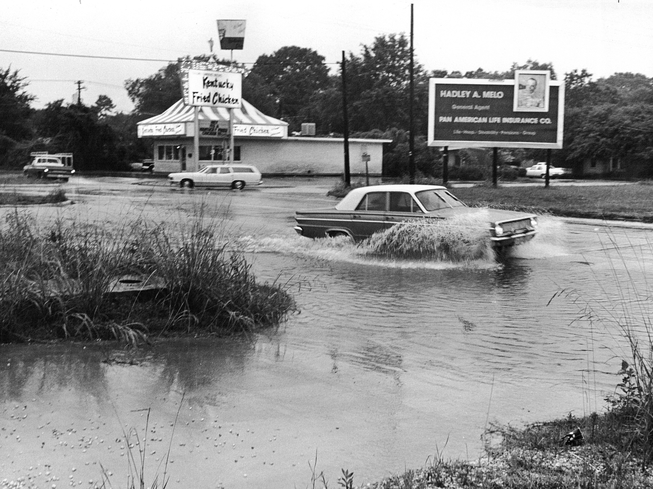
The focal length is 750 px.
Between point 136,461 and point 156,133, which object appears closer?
point 136,461

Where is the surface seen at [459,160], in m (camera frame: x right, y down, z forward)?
(11.05, -6.99, 62.52)

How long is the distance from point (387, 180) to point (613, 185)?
15074mm

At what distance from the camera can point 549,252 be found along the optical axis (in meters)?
14.8

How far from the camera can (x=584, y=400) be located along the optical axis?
19.1ft

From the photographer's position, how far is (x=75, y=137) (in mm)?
66395

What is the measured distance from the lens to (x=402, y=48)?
78.9 m

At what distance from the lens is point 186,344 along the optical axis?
737cm

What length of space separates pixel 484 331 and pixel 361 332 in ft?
4.39

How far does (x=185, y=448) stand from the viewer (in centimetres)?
471

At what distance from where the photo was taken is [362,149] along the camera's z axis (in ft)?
118

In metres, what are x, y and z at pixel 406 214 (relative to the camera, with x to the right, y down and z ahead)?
(1.44, -0.54, 13.54)

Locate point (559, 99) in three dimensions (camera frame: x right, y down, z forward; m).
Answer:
(10.47, -6.51, 33.96)

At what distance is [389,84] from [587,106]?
20.2 meters

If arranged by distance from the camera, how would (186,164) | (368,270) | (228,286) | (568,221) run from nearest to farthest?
1. (228,286)
2. (368,270)
3. (568,221)
4. (186,164)

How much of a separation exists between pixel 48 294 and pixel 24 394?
1966mm

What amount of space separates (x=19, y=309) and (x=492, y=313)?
5.35m

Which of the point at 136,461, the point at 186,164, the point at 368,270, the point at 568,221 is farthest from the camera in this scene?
the point at 186,164

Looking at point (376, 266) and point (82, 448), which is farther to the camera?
point (376, 266)

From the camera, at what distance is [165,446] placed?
4734 mm

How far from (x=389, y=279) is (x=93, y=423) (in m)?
7.19

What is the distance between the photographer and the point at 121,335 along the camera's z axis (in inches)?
287

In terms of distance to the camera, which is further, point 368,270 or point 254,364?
point 368,270
